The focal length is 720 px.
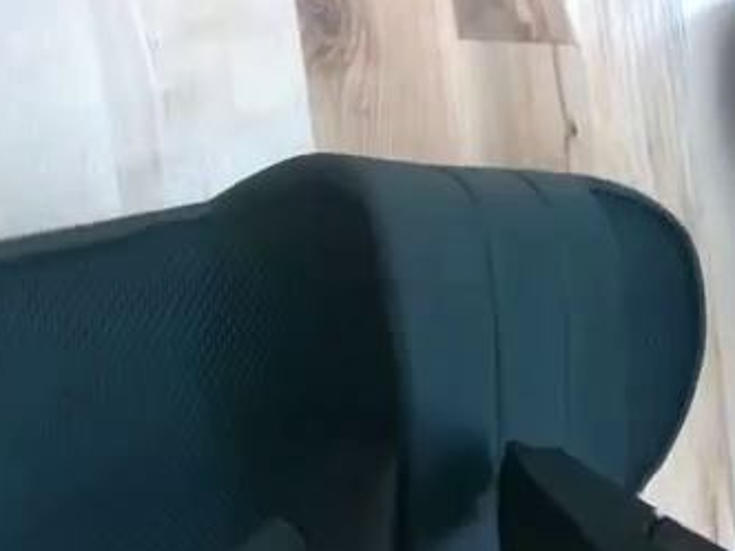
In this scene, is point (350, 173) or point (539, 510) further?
point (350, 173)

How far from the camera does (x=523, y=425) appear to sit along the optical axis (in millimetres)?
128

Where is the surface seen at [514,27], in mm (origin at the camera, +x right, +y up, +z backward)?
(40, 67, -199)

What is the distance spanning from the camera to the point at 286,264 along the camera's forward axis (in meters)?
0.130

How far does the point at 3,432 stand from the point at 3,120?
5.8 cm

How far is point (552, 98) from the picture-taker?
203 millimetres

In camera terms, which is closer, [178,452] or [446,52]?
[178,452]

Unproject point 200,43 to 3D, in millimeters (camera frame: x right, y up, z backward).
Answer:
(-35, 49, -157)

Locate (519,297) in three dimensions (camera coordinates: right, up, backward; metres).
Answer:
(0.028, -0.004, -0.130)

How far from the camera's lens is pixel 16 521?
0.403ft

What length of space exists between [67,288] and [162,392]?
1.00 inches

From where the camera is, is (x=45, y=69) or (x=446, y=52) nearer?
(x=45, y=69)

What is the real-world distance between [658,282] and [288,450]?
0.309ft

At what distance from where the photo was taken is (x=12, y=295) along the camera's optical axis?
0.420 feet

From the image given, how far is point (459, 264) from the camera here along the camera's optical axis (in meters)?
0.122

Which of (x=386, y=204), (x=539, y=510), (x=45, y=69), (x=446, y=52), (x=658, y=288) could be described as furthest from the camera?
(x=446, y=52)

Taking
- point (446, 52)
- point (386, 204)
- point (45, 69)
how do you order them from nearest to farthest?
1. point (386, 204)
2. point (45, 69)
3. point (446, 52)

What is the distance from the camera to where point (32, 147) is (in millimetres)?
140

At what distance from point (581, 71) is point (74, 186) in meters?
0.141

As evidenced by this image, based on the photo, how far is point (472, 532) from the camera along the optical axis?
0.386 ft

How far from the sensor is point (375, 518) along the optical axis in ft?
0.238

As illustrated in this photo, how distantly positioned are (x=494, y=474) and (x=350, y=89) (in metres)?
0.097
